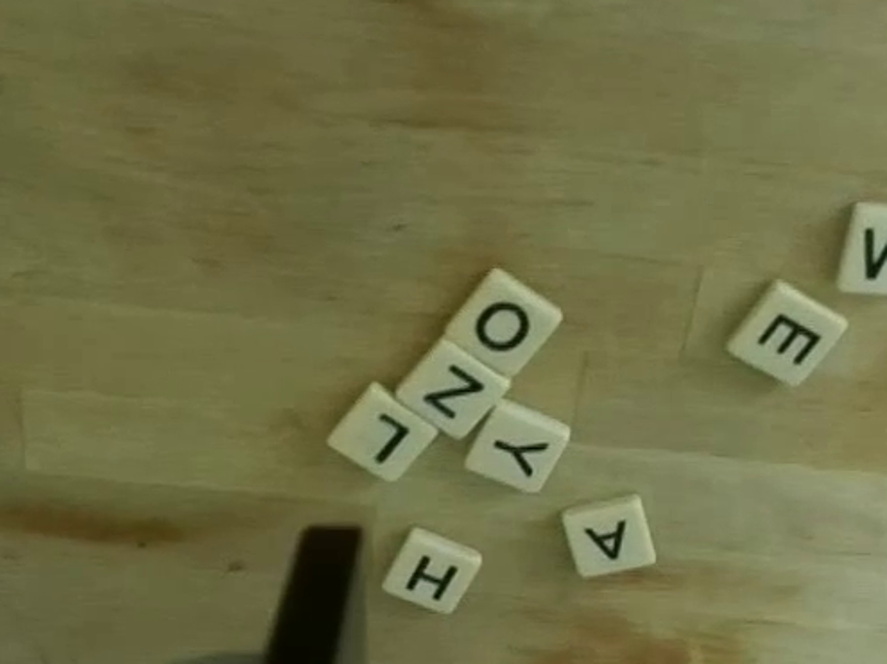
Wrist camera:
Which way, right or left, should the tile at pixel [785, 339] be shifted to be centred horizontally in the image? Answer: Left
Hey, can you tell me if the tile at pixel [785, 339] is narrower than 1.8 inches? Answer: Yes
